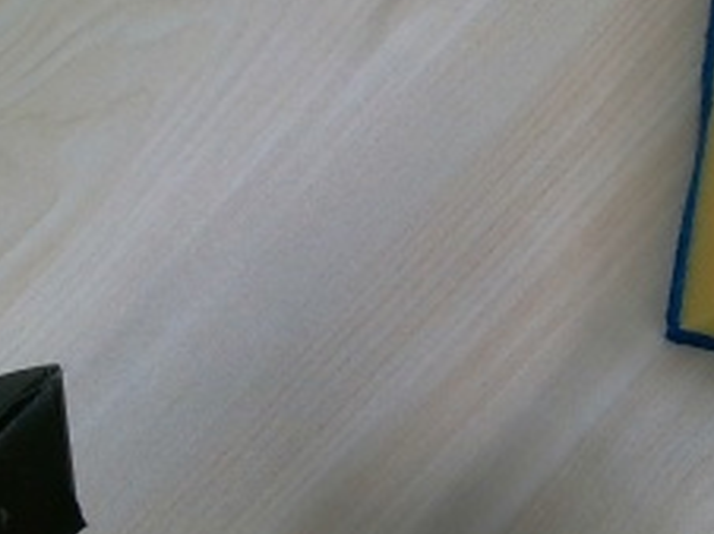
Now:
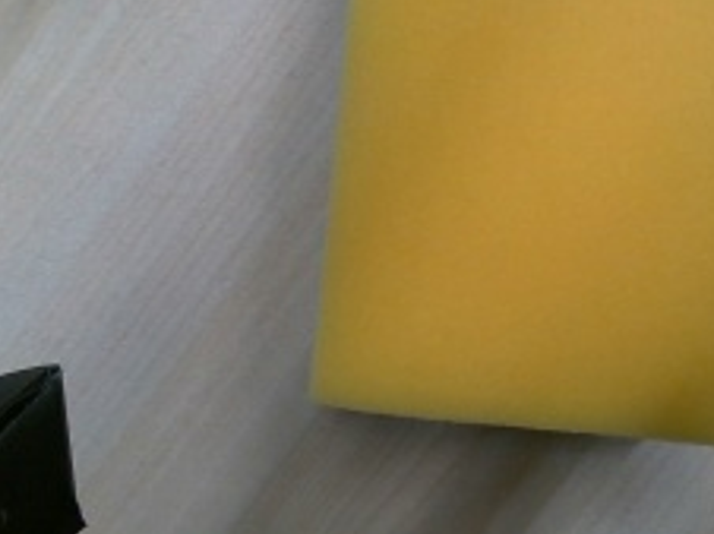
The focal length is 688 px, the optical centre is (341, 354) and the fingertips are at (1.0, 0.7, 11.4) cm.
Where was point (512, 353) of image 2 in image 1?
out of view
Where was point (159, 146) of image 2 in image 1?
[520, 111]
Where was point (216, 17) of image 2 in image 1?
[579, 5]
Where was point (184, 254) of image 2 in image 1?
[536, 202]
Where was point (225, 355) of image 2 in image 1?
[571, 293]
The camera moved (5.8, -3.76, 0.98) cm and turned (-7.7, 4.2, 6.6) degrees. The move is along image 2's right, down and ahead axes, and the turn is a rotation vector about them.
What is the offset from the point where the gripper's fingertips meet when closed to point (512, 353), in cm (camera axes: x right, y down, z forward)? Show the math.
Same point in image 1: out of view, so can't triangulate
Depth: about 10.1 cm
Right of the camera = (x - centre x) * depth / focal length = (512 - 341) * 10.1 / 688 = 2.5 cm
Down from the camera = (y - centre y) * depth / focal length = (353 - 354) * 10.1 / 688 = 0.0 cm
Offset = (right, down, depth) - fingertips = (2.5, 0.0, 10.1) - (1.0, 0.7, 11.4) = (1.5, -0.7, -1.3) cm
Is that point where the fingertips would close? maybe
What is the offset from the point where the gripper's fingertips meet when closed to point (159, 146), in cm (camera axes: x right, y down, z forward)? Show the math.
Same point in image 1: (520, 111)
Lens distortion: small
Corrected for the turn = (520, 111) rotated by (7.7, -4.2, -6.6) degrees = (441, -11)
Parallax in x = 441 - 159 = 282 px
Pixels from centre = 441 - 341 = 100 px
Depth = (focal length * move right - pixels from centre * move ahead) / parallax = (688 * 5.8 - 100 * 0.98) / 282 = (3990.4 - 98) / 282 = 3892.4 / 282 = 13.8 cm
Right of the camera = (x - centre x) * depth / focal length = (159 - 341) * 13.8 / 688 = -3.7 cm
Down from the camera = (y - centre y) * depth / focal length = (146 - 354) * 13.8 / 688 = -4.2 cm
Offset = (right, down, depth) - fingertips = (-3.7, -4.2, 13.8) - (1.0, 0.7, 11.4) = (-4.7, -4.9, 2.4) cm
Is that point where the fingertips would close? no
